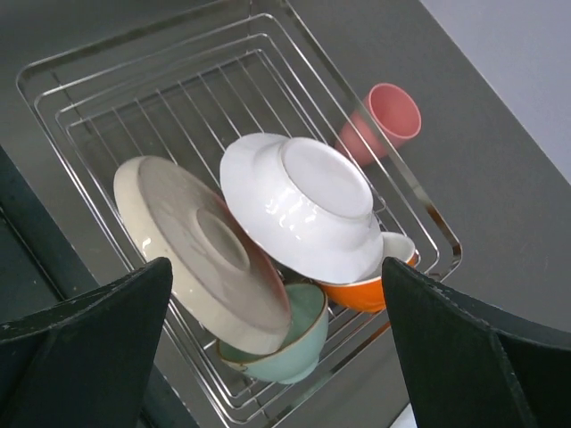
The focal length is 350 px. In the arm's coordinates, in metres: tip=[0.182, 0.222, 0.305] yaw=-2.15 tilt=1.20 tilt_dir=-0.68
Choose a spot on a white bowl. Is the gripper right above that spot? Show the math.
White bowl: at (303, 205)
Spot straight below the gripper: (237, 292)
Error right in the picture ≈ 0.062 m
Error up in the picture ≈ 0.085 m
Picture right, in the arm's axes = (cos(yaw), sin(yaw)) = (cos(-2.15), sin(-2.15)) = (-0.547, -0.837)
Picture up, in the arm's axes = (-sin(yaw), cos(yaw)) = (0.837, -0.547)
Move = error right × picture right + error up × picture up = 0.062 × (-0.547, -0.837) + 0.085 × (0.837, -0.547) = (0.037, -0.098) m
Target = tip + move = (0.182, 0.222) + (0.037, -0.098) = (0.219, 0.124) m
Distance to move = √(0.037² + (-0.098)²) = 0.105 m
Lined up (within 0.02 m)? 0.105 ≥ 0.02, so no
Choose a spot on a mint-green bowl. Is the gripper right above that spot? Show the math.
Mint-green bowl: at (290, 349)
Spot straight below the gripper: (237, 292)
Error right in the picture ≈ 0.051 m
Error up in the picture ≈ -0.042 m
Picture right, in the arm's axes = (cos(yaw), sin(yaw)) = (cos(-2.15), sin(-2.15)) = (-0.547, -0.837)
Picture up, in the arm's axes = (-sin(yaw), cos(yaw)) = (0.837, -0.547)
Move = error right × picture right + error up × picture up = 0.051 × (-0.547, -0.837) + (-0.042) × (0.837, -0.547) = (-0.063, -0.020) m
Target = tip + move = (0.182, 0.222) + (-0.063, -0.020) = (0.119, 0.202) m
Distance to move = √((-0.063)² + (-0.020)²) = 0.066 m
Lined up (within 0.02 m)? 0.066 ≥ 0.02, so no
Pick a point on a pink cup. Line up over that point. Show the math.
Pink cup: at (388, 117)
Spot straight below the gripper: (237, 292)
Error right in the picture ≈ 0.200 m
Error up in the picture ≈ 0.243 m
Picture right, in the arm's axes = (cos(yaw), sin(yaw)) = (cos(-2.15), sin(-2.15)) = (-0.547, -0.837)
Picture up, in the arm's axes = (-sin(yaw), cos(yaw)) = (0.837, -0.547)
Move = error right × picture right + error up × picture up = 0.200 × (-0.547, -0.837) + 0.243 × (0.837, -0.547) = (0.094, -0.300) m
Target = tip + move = (0.182, 0.222) + (0.094, -0.300) = (0.276, -0.078) m
Distance to move = √(0.094² + (-0.300)²) = 0.314 m
Already lined up (within 0.02 m)? 0.314 ≥ 0.02, so no
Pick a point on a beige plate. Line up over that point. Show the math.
Beige plate: at (197, 242)
Spot straight below the gripper: (237, 292)
Error right in the picture ≈ -0.032 m
Error up in the picture ≈ 0.035 m
Picture right, in the arm's axes = (cos(yaw), sin(yaw)) = (cos(-2.15), sin(-2.15)) = (-0.547, -0.837)
Picture up, in the arm's axes = (-sin(yaw), cos(yaw)) = (0.837, -0.547)
Move = error right × picture right + error up × picture up = -0.032 × (-0.547, -0.837) + 0.035 × (0.837, -0.547) = (0.047, 0.008) m
Target = tip + move = (0.182, 0.222) + (0.047, 0.008) = (0.229, 0.230) m
Distance to move = √(0.047² + 0.008²) = 0.048 m
Already lined up (within 0.02 m)? 0.048 ≥ 0.02, so no
